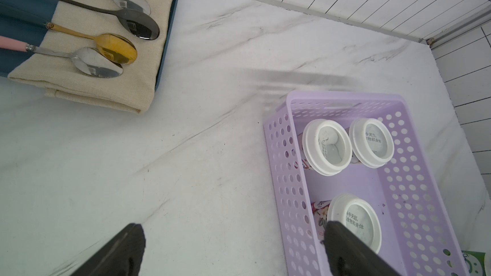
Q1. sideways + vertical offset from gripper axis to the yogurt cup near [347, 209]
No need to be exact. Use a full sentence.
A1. The sideways and vertical offset from the gripper's axis to the yogurt cup near [347, 209] is 14cm right and 11cm down.

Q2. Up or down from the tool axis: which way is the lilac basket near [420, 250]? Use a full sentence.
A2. In the tool frame, pointing straight at the lilac basket near [420, 250] requires the gripper to move down.

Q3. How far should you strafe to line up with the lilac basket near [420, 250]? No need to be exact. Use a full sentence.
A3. Seen from the wrist camera, the lilac basket near [420, 250] is offset from the fingertips by 32cm right.

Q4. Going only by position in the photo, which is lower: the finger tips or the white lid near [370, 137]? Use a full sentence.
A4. In the photo, the finger tips appear lower than the white lid near [370, 137].

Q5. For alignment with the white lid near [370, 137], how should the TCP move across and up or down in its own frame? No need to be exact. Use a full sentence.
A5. The alignment correction needed for the white lid near [370, 137] in the gripper's frame is 22cm right and 7cm down.

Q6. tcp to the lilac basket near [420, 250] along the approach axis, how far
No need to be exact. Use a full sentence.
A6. The approach depth from the fingertips to the lilac basket near [420, 250] is about 13cm.

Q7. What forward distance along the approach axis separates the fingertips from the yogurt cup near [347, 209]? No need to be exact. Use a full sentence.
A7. The approach-axis offset between the TCP and the yogurt cup near [347, 209] is 10cm.

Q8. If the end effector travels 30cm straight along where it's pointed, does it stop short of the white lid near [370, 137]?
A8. No.

